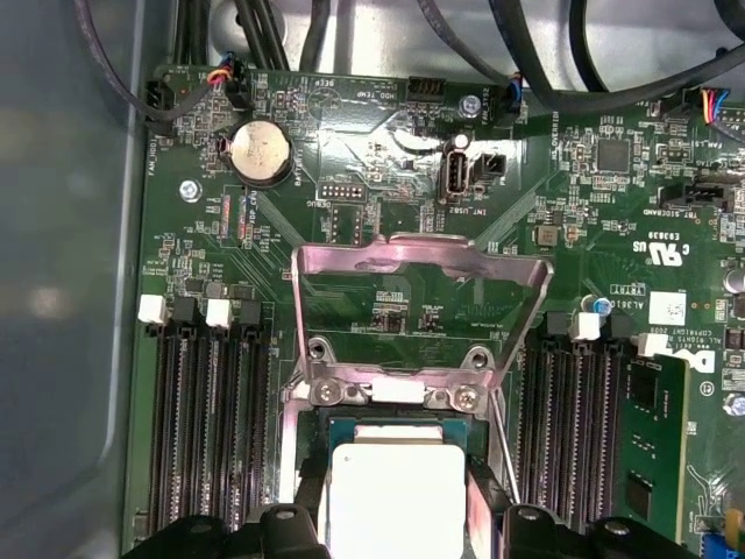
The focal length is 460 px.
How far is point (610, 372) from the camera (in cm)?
15.5
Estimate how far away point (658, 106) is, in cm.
16.3
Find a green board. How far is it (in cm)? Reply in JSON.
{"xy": [583, 177], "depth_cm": 16.2}
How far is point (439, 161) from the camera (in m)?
0.160
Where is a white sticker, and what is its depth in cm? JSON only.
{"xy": [666, 303], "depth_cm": 16.2}
